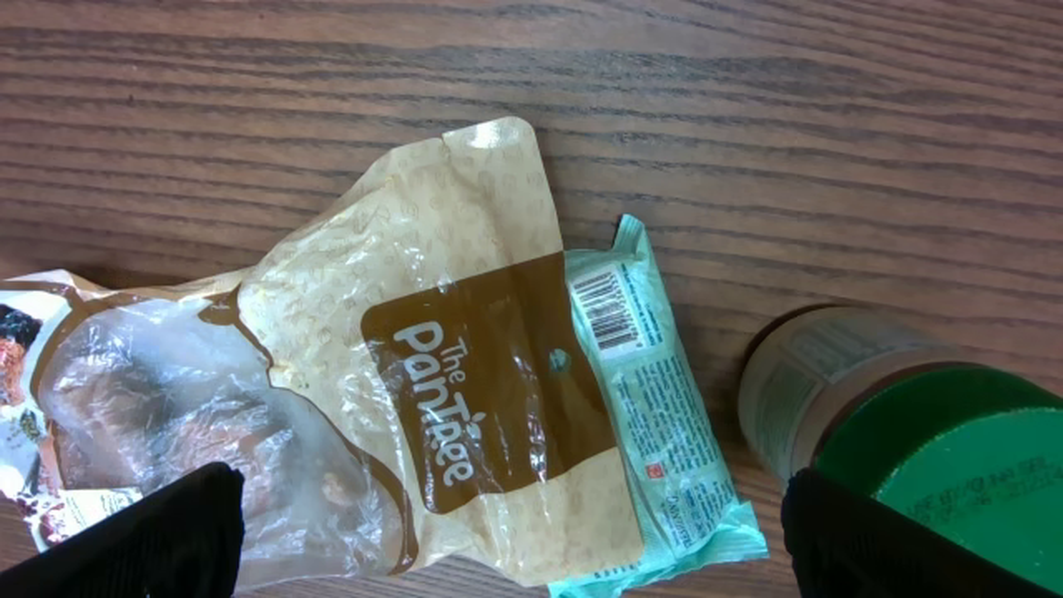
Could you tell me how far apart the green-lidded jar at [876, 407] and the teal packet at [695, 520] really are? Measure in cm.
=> The Euclidean distance from the green-lidded jar at [876, 407] to the teal packet at [695, 520] measures 7.9 cm.
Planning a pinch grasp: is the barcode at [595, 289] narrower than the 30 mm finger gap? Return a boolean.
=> true
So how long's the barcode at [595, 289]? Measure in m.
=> From one end to the other, the barcode at [595, 289] is roughly 0.027 m.
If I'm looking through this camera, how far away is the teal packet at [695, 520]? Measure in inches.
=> The teal packet at [695, 520] lies at roughly 7.2 in from the camera.
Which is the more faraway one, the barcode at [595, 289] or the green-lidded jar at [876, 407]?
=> Comparing the green-lidded jar at [876, 407] and the barcode at [595, 289], the more distant object is the barcode.
